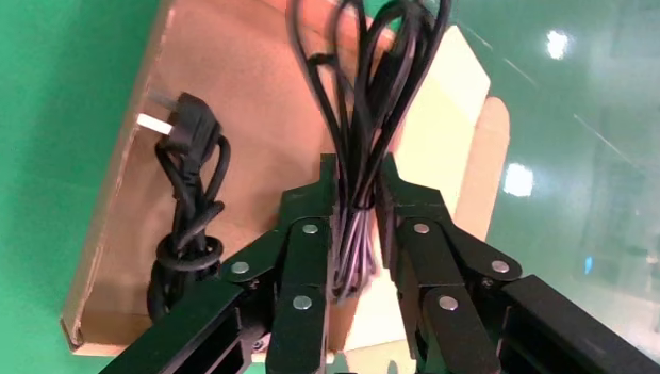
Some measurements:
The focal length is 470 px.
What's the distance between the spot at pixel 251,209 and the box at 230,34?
12.5 cm

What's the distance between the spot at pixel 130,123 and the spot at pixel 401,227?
20.6 cm

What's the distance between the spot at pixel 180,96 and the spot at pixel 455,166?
30.0 cm

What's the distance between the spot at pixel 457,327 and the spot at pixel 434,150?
39.4 cm

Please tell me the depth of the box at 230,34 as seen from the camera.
31.7 cm

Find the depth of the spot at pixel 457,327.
8.4 cm

